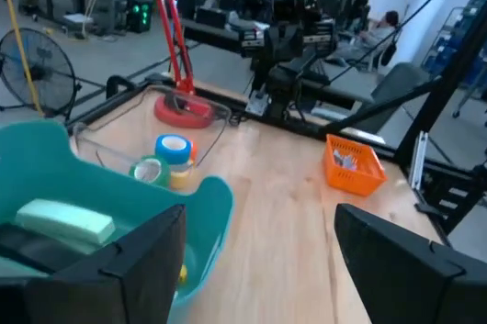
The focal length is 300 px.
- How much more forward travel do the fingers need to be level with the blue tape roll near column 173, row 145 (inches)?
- Approx. 15.4 inches.
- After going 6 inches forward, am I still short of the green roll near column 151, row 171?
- yes
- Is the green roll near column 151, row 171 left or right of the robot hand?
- Easy: left.
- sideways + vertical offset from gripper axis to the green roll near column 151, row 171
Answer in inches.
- The sideways and vertical offset from the gripper's axis to the green roll near column 151, row 171 is 5.2 inches to the left and 4.3 inches down.
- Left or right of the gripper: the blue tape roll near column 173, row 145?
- Should be left.
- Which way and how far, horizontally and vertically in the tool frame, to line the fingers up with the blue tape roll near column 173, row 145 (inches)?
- Shift 4.4 inches to the left and 3.6 inches down.
